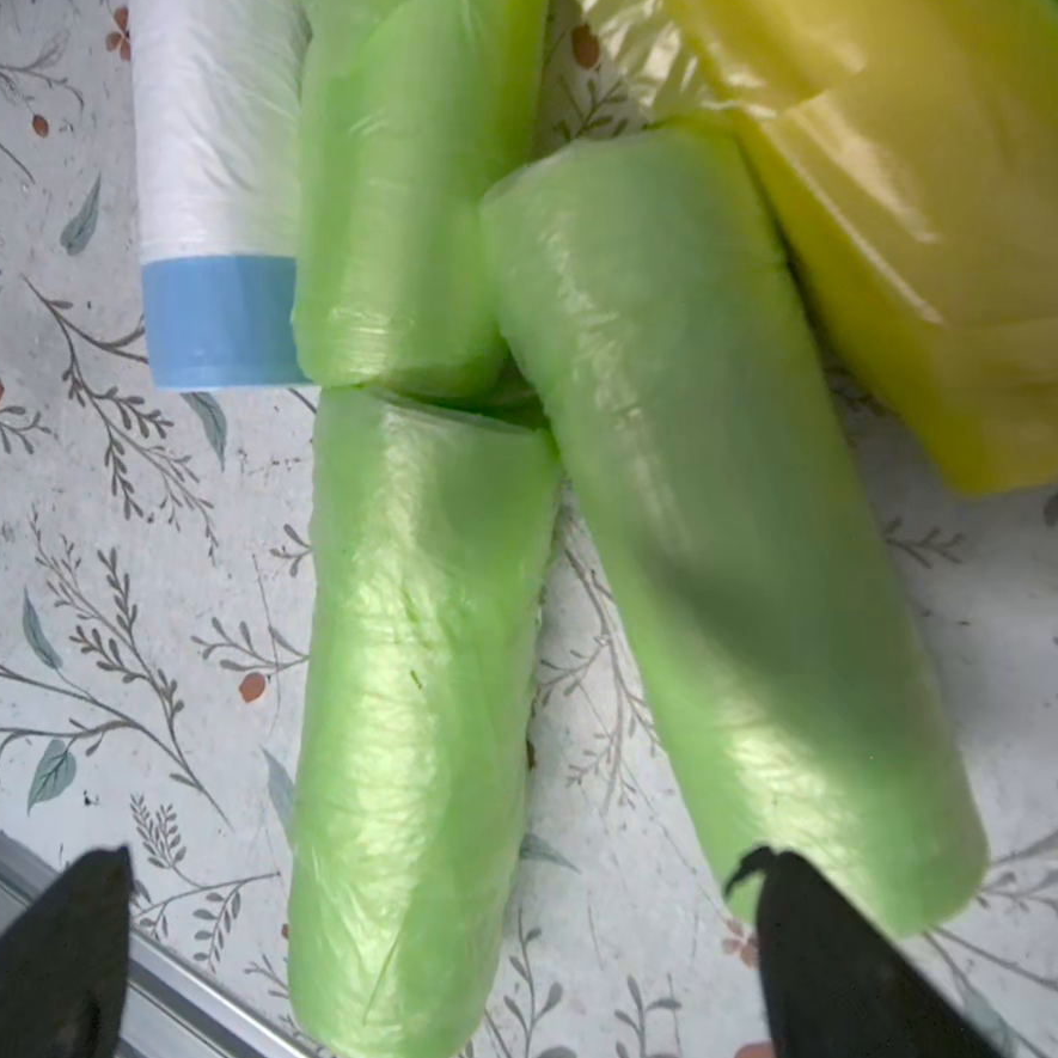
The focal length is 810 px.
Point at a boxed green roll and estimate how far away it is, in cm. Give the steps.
Location: (655, 326)
Opposite edges: (611, 587), (863, 494)
Span in the image = √((863 − 611)² + (587 − 494)²) = 269 px
Actual span ≈ 4.5 cm
Depth = focal length × actual span ÷ span in the image = 810 × 4.5 ÷ 269 = 13.6 cm
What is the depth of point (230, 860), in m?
0.248
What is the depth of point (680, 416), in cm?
13.6
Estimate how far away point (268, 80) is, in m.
0.173
